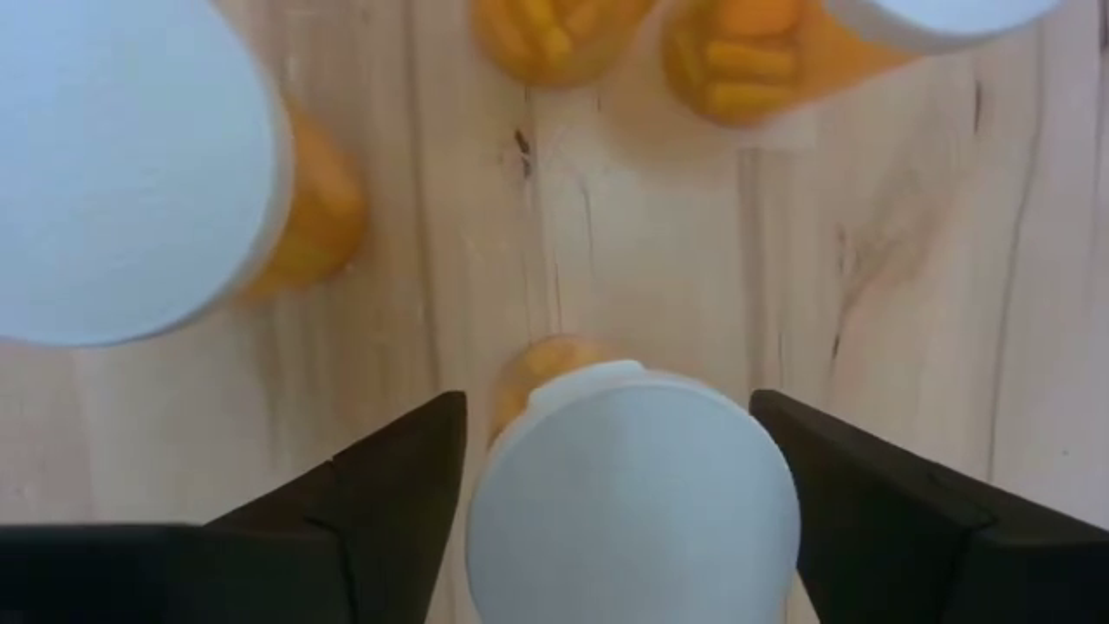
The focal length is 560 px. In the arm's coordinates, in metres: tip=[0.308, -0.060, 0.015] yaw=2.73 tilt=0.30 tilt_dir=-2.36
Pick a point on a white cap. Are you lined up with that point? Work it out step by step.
White cap: pixel (633, 529)
Where the gripper would land: (610, 409)
Gap right in the picture ≈ -0.005 m (measured in the arm's xy plane; from this camera angle, the point appears right of the landing spot)
Gap up in the picture ≈ -0.006 m
Picture right, in the arm's axes = (cos(yaw), sin(yaw)) = (cos(2.73), sin(2.73)) = (-0.916, 0.400)
Picture up, in the arm's axes = (-sin(yaw), cos(yaw)) = (-0.400, -0.916)
Move = gap right · picture right + gap up · picture up = -0.005 · (-0.916, 0.400) + (-0.006) · (-0.400, -0.916) = (0.007, 0.003) m
Goal = tip + move = (0.308, -0.060) + (0.007, 0.003) = (0.315, -0.057) m
Length of the move = √(0.007² + 0.003²) = 0.008 m
Lined up (within 0.02 m)? 0.008 < 0.02, so yes
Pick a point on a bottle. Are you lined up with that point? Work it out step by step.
Bottle: pixel (551, 40)
Where the gripper would land: (610, 409)
Gap right in the picture ≈ -0.010 m
Gap up in the picture ≈ 0.075 m
Picture right, in the arm's axes = (cos(yaw), sin(yaw)) = (cos(2.73), sin(2.73)) = (-0.916, 0.400)
Picture up, in the arm's axes = (-sin(yaw), cos(yaw)) = (-0.400, -0.916)
Move = gap right · picture right + gap up · picture up = -0.010 · (-0.916, 0.400) + 0.075 · (-0.400, -0.916) = (-0.021, -0.073) m
Goal = tip + move = (0.308, -0.060) + (-0.021, -0.073) = (0.287, -0.133) m
Length of the move = √((-0.021)² + (-0.073)²) = 0.076 m
Lined up (within 0.02 m)? 0.076 ≥ 0.02, so no
